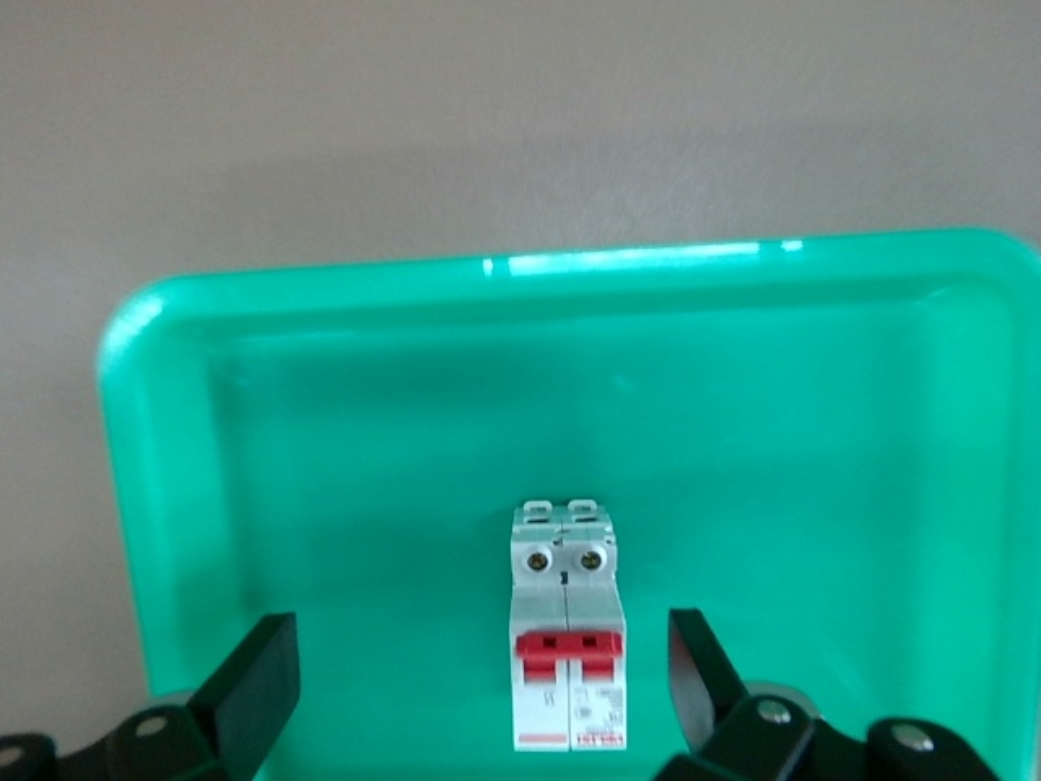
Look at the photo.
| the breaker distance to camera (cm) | 19.7 |
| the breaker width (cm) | 3.5 |
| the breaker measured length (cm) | 8.1 |
